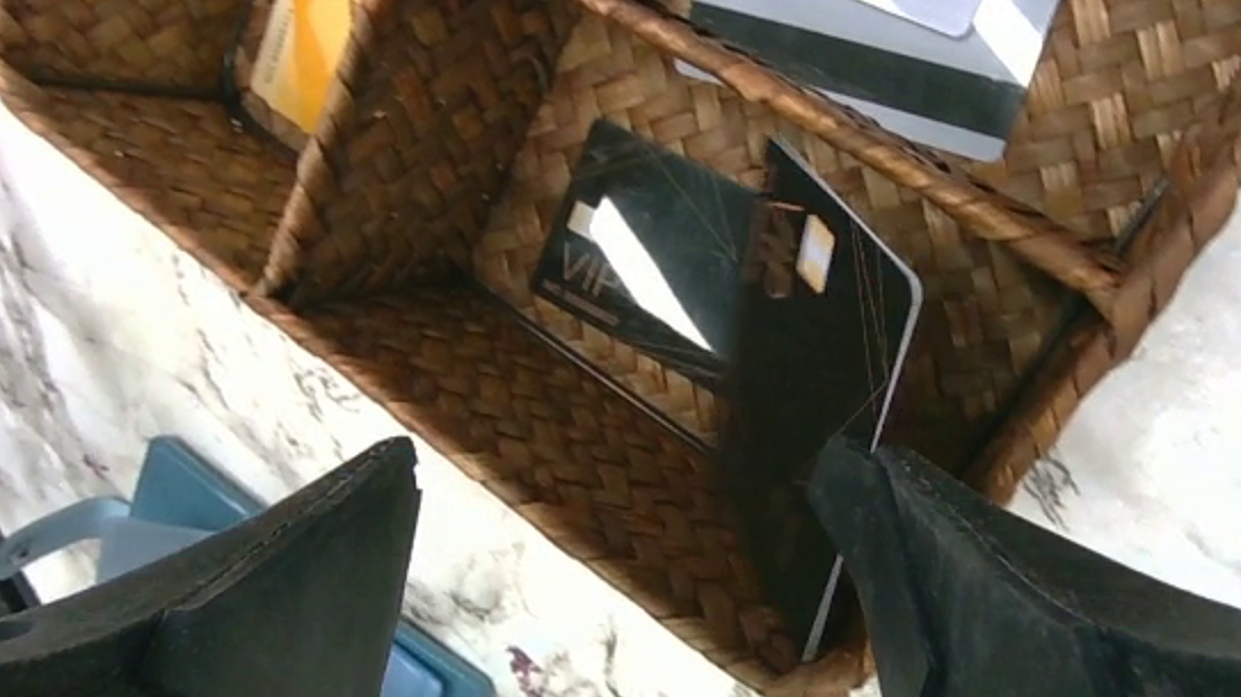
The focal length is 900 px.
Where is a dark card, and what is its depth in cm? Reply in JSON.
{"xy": [650, 231], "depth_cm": 24.6}
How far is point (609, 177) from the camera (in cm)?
24.8
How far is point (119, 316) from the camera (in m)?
0.335
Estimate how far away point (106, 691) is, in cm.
6.8
